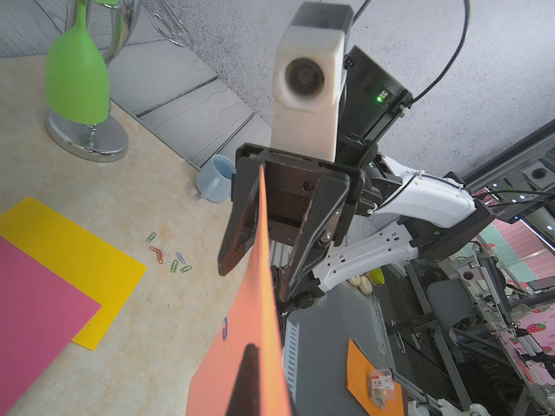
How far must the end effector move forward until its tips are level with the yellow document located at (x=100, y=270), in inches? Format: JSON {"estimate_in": 9.5}
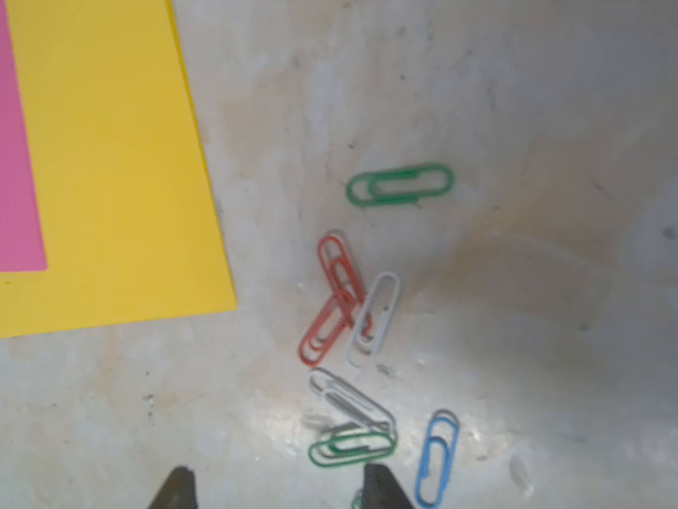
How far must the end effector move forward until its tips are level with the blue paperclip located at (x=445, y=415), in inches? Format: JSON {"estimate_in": 1.0}
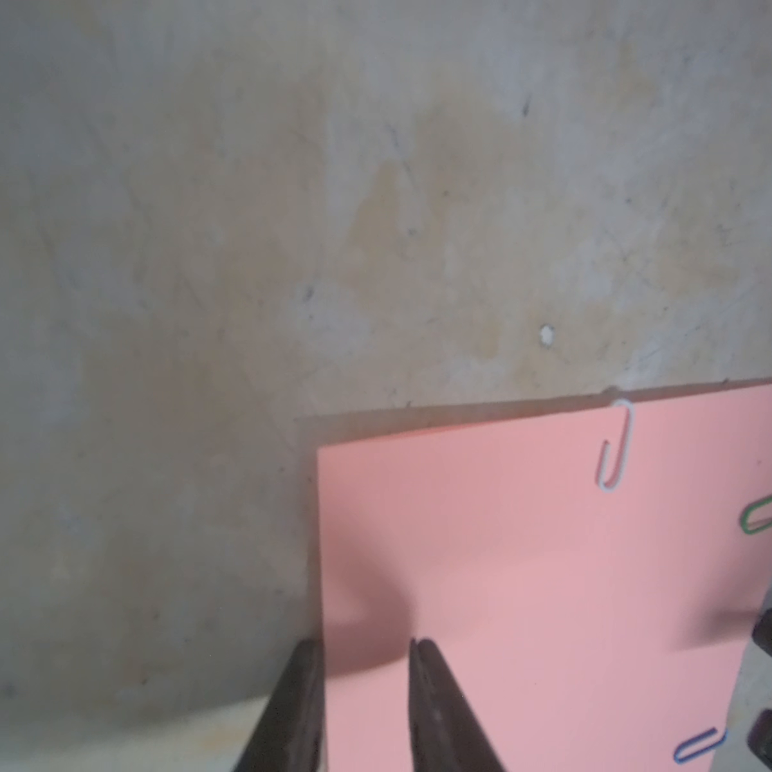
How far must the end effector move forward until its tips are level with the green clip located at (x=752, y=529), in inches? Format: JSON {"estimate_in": 1.4}
